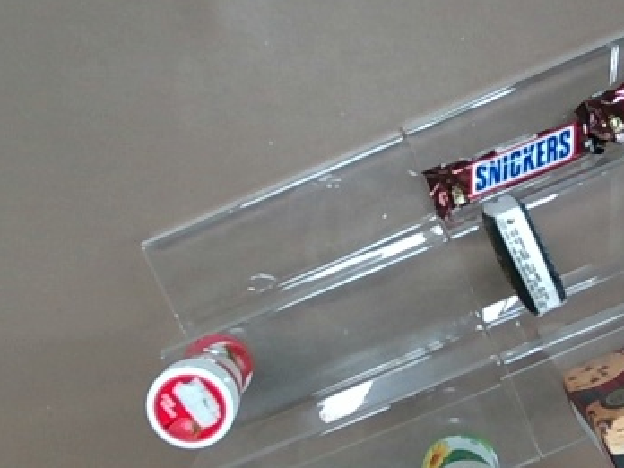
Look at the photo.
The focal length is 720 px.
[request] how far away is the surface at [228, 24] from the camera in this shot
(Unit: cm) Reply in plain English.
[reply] The surface at [228, 24] appears at a camera distance of 56.7 cm.
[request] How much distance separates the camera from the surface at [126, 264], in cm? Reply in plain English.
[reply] The camera is separated from the surface at [126, 264] by 59.2 cm.
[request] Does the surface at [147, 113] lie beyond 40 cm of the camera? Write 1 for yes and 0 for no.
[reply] 1
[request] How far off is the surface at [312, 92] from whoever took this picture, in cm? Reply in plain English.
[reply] From the lens, the surface at [312, 92] is about 56.4 cm away.
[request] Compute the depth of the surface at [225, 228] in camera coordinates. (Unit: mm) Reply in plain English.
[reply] In camera coordinates, the surface at [225, 228] has a depth of 577 mm.
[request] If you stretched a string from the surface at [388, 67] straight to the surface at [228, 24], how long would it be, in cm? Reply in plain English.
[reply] distance from the surface at [388, 67] to the surface at [228, 24] is roughly 12.6 cm
